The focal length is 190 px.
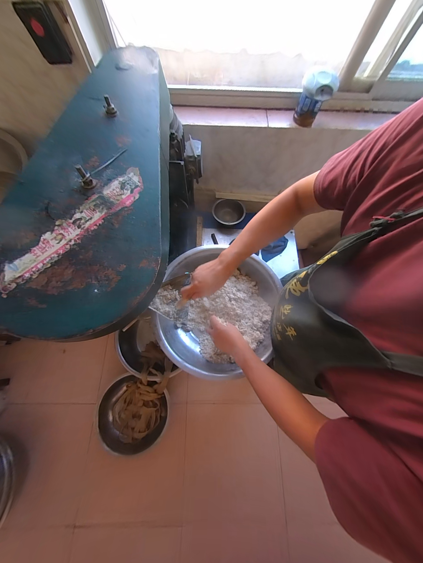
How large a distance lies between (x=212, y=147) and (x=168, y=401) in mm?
1443

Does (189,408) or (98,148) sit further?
(189,408)

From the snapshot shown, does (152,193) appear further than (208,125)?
No

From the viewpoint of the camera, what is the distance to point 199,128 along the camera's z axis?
742mm

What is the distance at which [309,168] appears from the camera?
0.93 meters

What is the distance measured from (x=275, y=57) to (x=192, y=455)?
2071 millimetres

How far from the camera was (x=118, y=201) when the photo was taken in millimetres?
350

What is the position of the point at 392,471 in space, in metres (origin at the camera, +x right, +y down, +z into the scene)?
(0.180, 0.190, 0.186)

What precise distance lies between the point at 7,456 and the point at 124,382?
661 mm

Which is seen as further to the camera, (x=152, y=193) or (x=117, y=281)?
(x=152, y=193)

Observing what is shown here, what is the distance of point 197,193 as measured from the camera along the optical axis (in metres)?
1.03

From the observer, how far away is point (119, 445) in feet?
3.38

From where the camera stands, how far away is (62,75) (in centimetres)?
60.6

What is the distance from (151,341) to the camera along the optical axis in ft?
4.36

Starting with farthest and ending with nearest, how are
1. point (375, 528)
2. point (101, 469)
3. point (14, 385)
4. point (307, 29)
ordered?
point (14, 385) > point (101, 469) > point (307, 29) > point (375, 528)

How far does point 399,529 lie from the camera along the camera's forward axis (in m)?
0.18

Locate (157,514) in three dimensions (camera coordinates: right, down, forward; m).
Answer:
(-0.292, 1.266, 1.015)

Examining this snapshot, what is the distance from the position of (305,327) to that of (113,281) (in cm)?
33.9

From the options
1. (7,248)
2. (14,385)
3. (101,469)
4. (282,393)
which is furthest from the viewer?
(14,385)

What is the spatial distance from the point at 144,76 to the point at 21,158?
2.400ft

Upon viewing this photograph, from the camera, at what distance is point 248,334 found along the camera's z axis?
0.65 metres

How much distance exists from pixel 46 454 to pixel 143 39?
207.4 cm

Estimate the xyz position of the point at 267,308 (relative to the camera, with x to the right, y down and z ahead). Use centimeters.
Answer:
(20.8, 10.0, 68.9)
